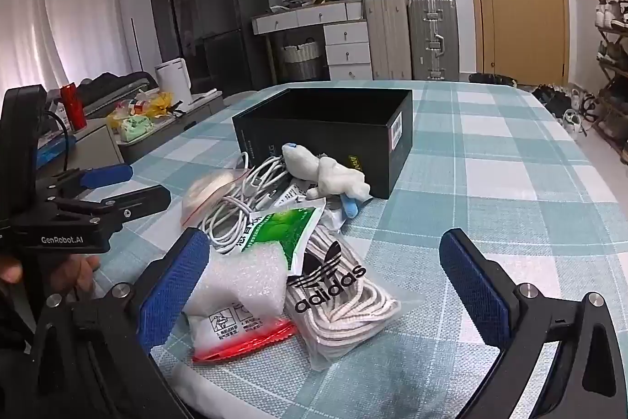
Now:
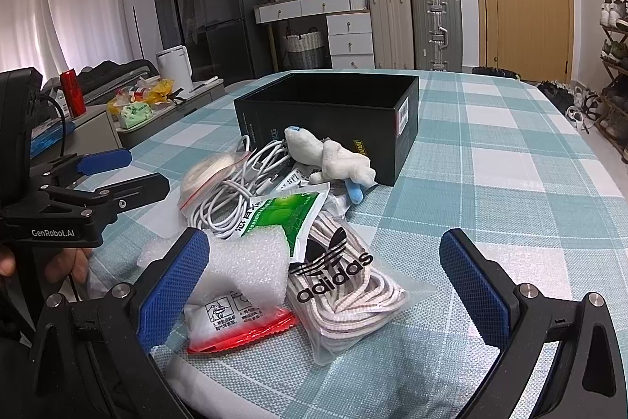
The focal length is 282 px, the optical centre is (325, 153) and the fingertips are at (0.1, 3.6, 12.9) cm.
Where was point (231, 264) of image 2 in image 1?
[232, 278]
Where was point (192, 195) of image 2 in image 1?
[193, 211]
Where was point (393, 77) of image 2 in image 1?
[387, 92]
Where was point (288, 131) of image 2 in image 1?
[285, 147]
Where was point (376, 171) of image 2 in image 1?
[370, 185]
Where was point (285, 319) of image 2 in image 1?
[284, 328]
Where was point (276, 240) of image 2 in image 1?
[274, 255]
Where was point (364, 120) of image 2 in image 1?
[358, 137]
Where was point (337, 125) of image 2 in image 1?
[332, 141]
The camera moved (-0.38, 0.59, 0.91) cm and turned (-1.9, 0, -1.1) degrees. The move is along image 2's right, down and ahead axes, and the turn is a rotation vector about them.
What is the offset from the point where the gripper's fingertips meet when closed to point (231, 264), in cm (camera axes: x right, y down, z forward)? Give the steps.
In image 1: (232, 278)
Lens distortion: too large to triangulate
Depth ~ 12.4 cm
Right of the camera ~ -4.6 cm
Down from the camera ~ 5.4 cm
Offset = (right, down, depth) - fingertips = (-4.6, 5.4, 12.4) - (0.1, 3.6, 12.9) = (-4.7, 1.8, -0.5) cm
Is that point where the fingertips would close? maybe
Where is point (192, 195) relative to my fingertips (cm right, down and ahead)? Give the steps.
In image 1: (193, 211)
Lens distortion: too large to triangulate
Depth ~ 20.2 cm
Right of the camera ~ -10.4 cm
Down from the camera ~ 3.3 cm
Offset = (right, down, depth) - fingertips = (-10.4, 3.3, 20.2) - (0.1, 3.6, 12.9) = (-10.5, -0.3, 7.3) cm
Is that point where the fingertips would close? no
